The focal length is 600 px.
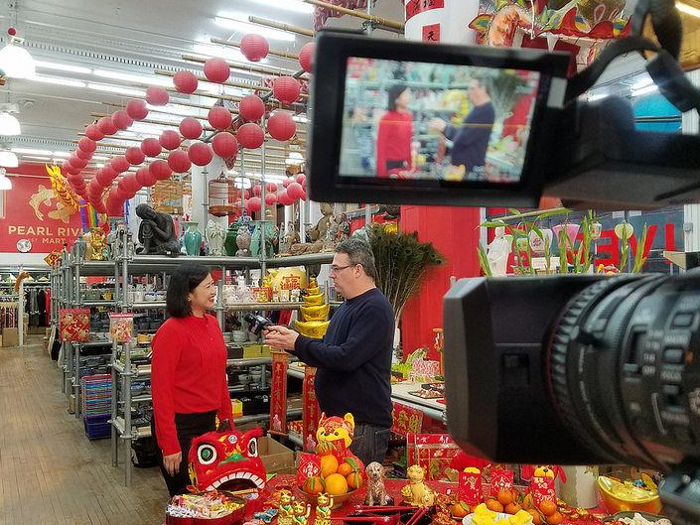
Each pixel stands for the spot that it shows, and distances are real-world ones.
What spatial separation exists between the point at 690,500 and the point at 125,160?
328 inches

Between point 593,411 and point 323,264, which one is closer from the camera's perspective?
point 593,411

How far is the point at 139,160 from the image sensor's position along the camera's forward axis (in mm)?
7546

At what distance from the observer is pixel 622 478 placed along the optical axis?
2.15 metres

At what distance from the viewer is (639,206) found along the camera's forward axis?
495mm

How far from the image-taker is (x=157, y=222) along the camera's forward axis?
5159 millimetres

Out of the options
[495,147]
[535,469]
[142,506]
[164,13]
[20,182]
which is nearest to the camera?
[495,147]

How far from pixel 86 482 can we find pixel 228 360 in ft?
4.35

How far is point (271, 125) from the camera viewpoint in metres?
5.68

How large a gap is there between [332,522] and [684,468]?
1597mm

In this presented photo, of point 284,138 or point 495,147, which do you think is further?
point 284,138

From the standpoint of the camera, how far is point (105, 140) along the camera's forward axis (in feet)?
37.6

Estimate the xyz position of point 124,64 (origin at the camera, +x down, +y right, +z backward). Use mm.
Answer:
(-2695, -3057, -8140)

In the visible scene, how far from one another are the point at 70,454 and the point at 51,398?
8.97 feet

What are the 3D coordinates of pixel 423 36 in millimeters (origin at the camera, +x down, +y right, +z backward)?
(-1224, 398, -3222)

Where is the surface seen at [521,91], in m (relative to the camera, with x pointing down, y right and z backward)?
(-0.13, 0.13, -0.45)

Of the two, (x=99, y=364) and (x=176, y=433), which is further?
(x=99, y=364)

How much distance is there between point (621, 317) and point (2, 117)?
286 inches

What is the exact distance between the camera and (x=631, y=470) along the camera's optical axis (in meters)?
2.20

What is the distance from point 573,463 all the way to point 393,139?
0.39 meters

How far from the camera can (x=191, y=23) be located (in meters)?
6.83

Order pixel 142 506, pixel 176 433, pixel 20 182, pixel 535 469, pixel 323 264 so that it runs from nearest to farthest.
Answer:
pixel 535 469 → pixel 176 433 → pixel 142 506 → pixel 323 264 → pixel 20 182

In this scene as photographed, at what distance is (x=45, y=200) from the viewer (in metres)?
15.3
